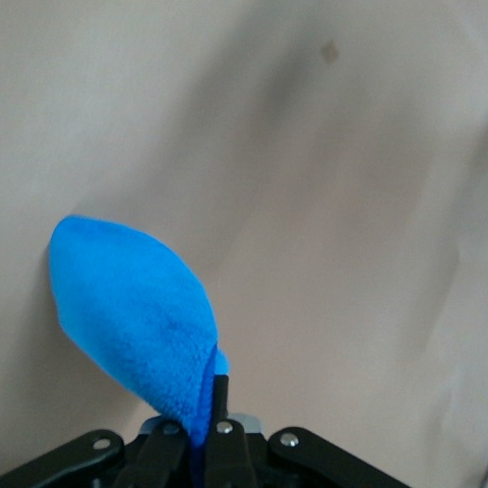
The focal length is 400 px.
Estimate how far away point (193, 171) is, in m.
0.443
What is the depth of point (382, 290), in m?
0.583
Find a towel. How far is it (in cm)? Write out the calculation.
Location: (133, 307)
Edges: (102, 367), (187, 267)
Size in the image = √((187 - 102)² + (367 - 267)²) = 131 px
Physical size ≈ 5.4 cm
Distance = focal length × physical size / size in the image = 400 × 5.4 / 131 = 16.5 cm
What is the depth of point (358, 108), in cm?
56.8
